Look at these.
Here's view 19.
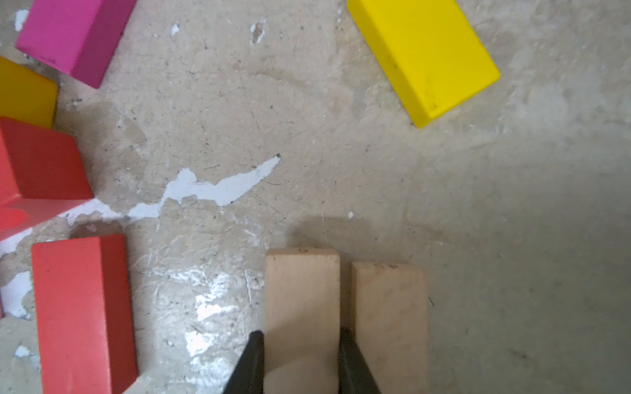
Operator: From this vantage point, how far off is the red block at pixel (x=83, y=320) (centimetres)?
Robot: 9.5 cm.
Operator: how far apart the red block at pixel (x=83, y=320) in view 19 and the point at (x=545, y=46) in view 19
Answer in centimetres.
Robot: 20.8 cm.
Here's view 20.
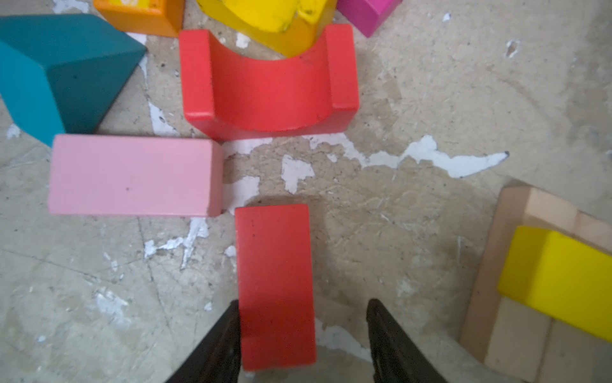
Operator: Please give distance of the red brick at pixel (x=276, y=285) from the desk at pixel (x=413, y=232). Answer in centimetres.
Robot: 6.9 cm.
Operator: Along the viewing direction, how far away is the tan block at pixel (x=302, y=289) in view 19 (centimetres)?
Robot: 8.7 cm.
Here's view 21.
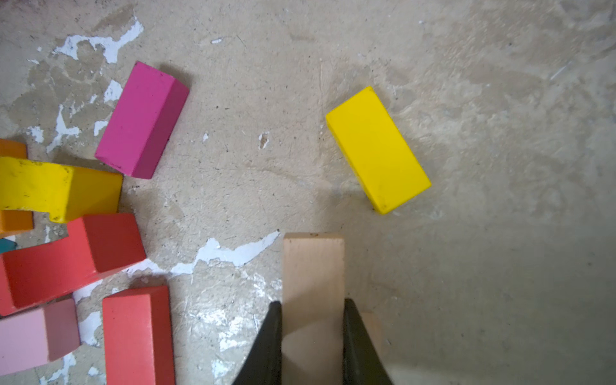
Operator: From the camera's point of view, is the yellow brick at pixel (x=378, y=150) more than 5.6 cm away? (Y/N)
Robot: Y.
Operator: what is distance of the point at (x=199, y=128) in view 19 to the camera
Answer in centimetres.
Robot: 11.1 cm.
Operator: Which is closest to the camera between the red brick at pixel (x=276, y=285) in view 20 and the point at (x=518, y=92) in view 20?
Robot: The red brick at pixel (x=276, y=285) in view 20.
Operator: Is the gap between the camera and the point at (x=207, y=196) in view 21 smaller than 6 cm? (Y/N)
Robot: N.
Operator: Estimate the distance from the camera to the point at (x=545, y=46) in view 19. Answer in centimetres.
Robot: 11.2 cm.
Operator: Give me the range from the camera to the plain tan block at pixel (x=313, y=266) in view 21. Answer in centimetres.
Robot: 8.7 cm.
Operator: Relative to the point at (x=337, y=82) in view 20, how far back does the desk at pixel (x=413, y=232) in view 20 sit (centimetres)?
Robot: 2.9 cm.
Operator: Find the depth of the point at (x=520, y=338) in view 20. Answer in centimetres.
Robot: 9.2 cm.
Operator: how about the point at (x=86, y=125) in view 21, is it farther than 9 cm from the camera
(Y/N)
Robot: Y.
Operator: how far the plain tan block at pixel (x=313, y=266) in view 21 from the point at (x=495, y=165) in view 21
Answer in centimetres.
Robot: 11.2 cm.
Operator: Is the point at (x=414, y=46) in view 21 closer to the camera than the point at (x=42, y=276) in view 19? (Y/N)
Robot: N.
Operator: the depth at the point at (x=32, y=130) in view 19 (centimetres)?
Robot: 9.3 cm.
